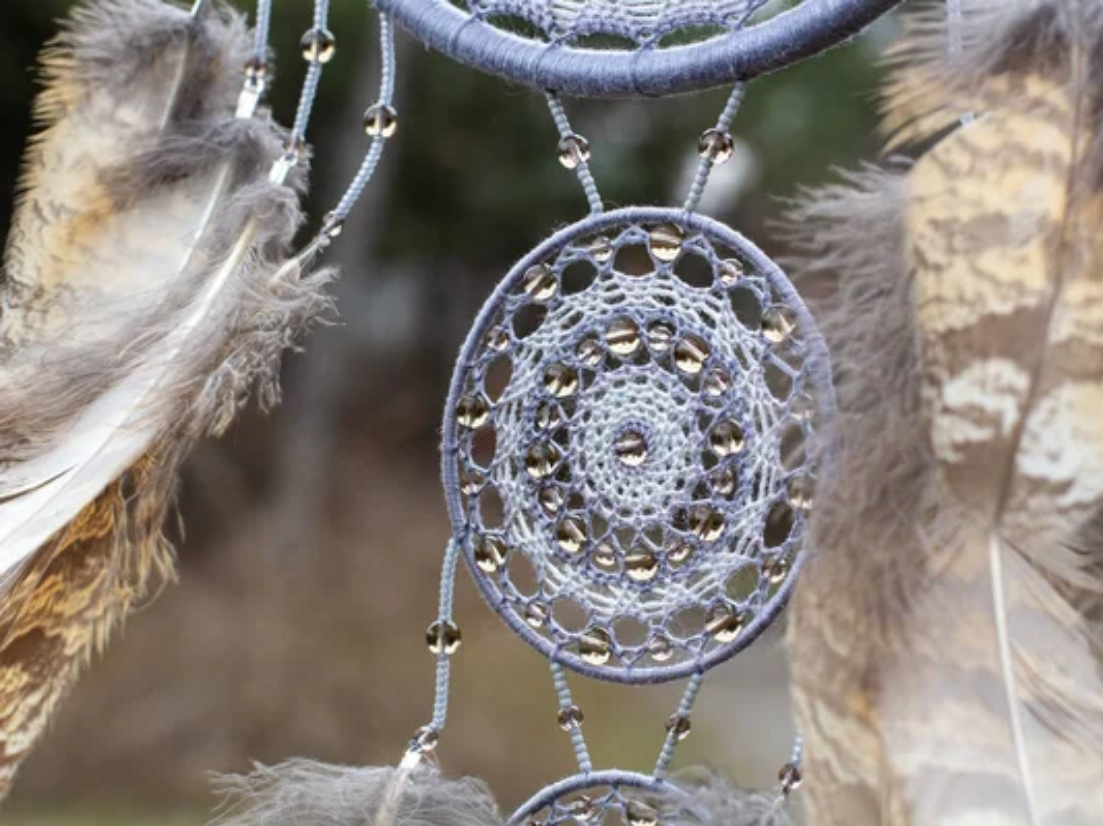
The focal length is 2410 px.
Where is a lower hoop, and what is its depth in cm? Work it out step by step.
Pixel: (638, 444)
Edges: (617, 680), (663, 212)
Size in the image = sqrt((663 - 617)**2 + (680 - 212)**2) = 470 px
Real size ~ 8.7 cm
Depth = focal length * real size / size in the image = 2410 * 8.7 / 470 = 44.6 cm
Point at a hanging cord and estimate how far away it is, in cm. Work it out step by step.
Pixel: (443, 653)
Edges: (421, 760), (456, 541)
Size in the image = sqrt((456 - 421)**2 + (760 - 541)**2) = 222 px
Real size ~ 4.3 cm
Depth = focal length * real size / size in the image = 2410 * 4.3 / 222 = 46.7 cm
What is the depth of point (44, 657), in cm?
46.5
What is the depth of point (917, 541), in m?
0.36
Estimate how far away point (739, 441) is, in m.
0.43
